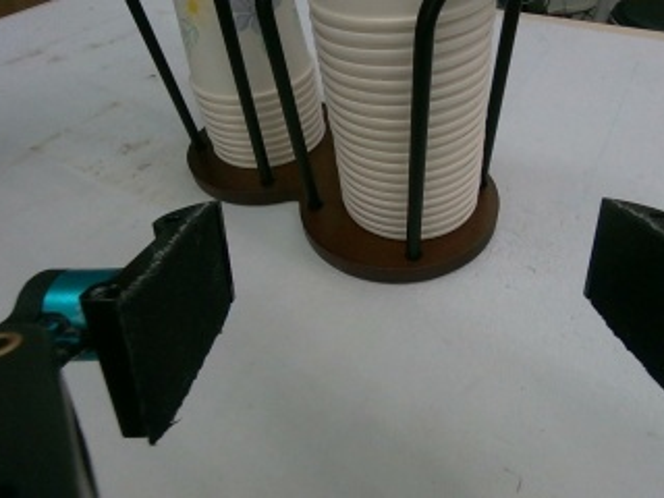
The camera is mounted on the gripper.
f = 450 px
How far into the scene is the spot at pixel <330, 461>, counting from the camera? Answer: 16.3 centimeters
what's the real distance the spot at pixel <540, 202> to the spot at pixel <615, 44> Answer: 23.4 centimeters
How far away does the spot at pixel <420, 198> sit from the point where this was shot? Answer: 18.5 centimeters
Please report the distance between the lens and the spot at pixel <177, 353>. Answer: 8.2 centimeters
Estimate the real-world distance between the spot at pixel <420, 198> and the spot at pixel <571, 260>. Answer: 8.9 centimeters
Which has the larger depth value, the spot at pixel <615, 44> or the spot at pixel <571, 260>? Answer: The spot at pixel <615, 44>
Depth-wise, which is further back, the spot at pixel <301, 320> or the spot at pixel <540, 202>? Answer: The spot at pixel <540, 202>
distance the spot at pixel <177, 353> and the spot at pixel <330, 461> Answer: 10.3 centimeters
